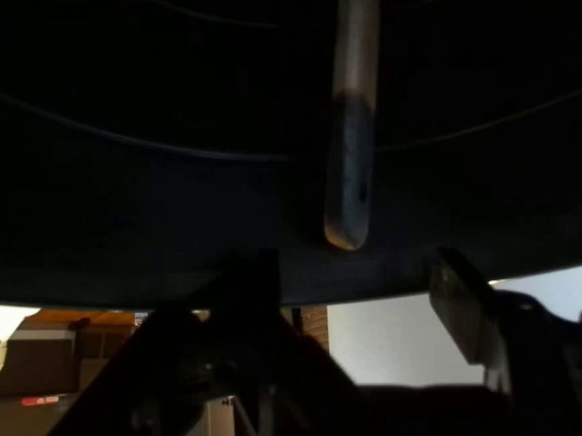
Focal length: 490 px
the surface at (468, 311) range from camera: 143 mm.
depth of the surface at (301, 288): 184 mm.
the surface at (267, 232) depth from viewpoint: 191 mm.
the surface at (180, 363) ↔ the surface at (558, 96) distance: 154 mm.
depth at the surface at (420, 265): 183 mm.
